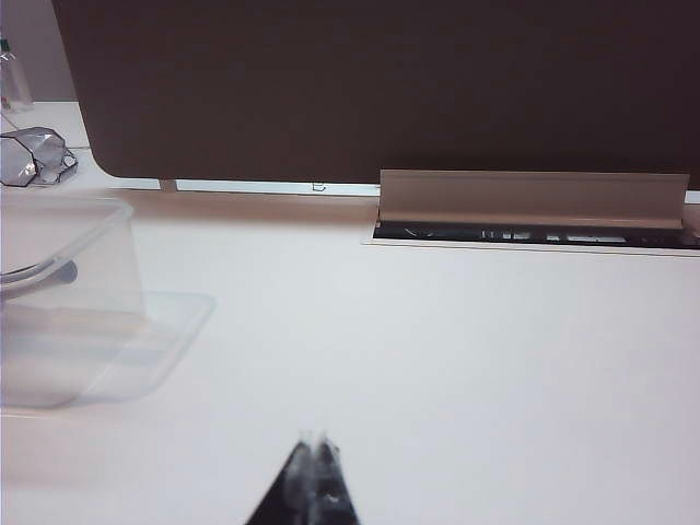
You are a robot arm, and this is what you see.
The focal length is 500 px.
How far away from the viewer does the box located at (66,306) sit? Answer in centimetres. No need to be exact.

35

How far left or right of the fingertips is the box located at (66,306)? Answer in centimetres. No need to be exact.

20 to the left

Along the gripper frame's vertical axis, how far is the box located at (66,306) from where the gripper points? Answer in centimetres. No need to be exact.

13 down

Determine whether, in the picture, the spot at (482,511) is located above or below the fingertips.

below

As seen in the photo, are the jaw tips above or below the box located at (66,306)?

below

